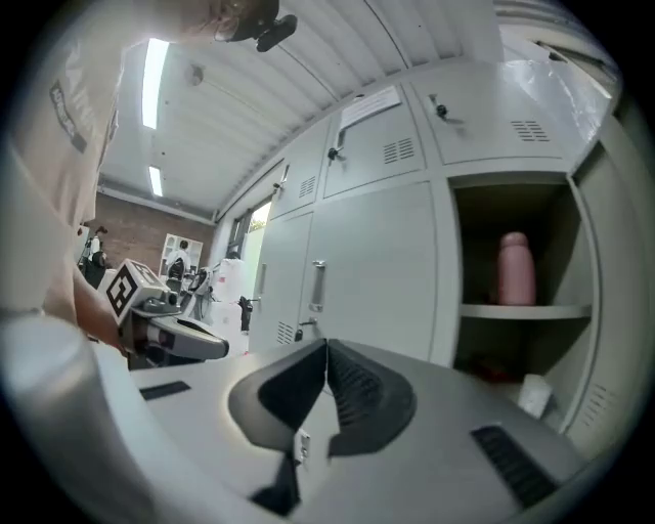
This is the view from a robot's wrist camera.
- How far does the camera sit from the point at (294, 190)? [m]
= 0.51
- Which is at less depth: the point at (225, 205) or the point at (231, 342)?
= point at (231, 342)
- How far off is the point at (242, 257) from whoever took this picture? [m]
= 2.81
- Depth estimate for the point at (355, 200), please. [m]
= 0.33
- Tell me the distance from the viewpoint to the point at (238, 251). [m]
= 2.99
